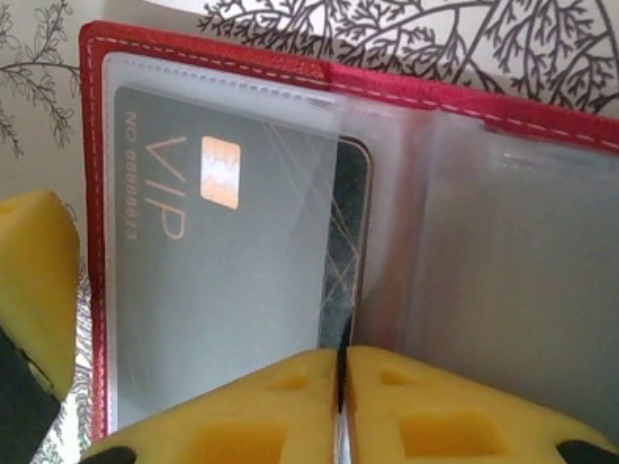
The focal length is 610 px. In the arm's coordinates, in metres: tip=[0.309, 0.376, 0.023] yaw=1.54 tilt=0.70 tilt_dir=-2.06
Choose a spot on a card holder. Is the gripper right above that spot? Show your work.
Card holder: pixel (221, 49)
Spot straight below the gripper: (365, 359)
Gap right in the picture ~ -0.027 m
Gap up in the picture ~ 0.050 m
Picture right, in the arm's axes = (cos(yaw), sin(yaw)) = (cos(1.54), sin(1.54)) = (0.031, 1.000)
Picture up, in the arm's axes = (-sin(yaw), cos(yaw)) = (-1.000, 0.031)
Move = gap right * picture right + gap up * picture up = -0.027 * (0.031, 1.000) + 0.050 * (-1.000, 0.031) = (-0.051, -0.025) m
Goal = tip + move = (0.309, 0.376) + (-0.051, -0.025) = (0.258, 0.351) m
Distance to move = sqrt((-0.051)**2 + (-0.025)**2) = 0.057 m
Lined up (within 0.02 m)? 0.057 >= 0.02, so no
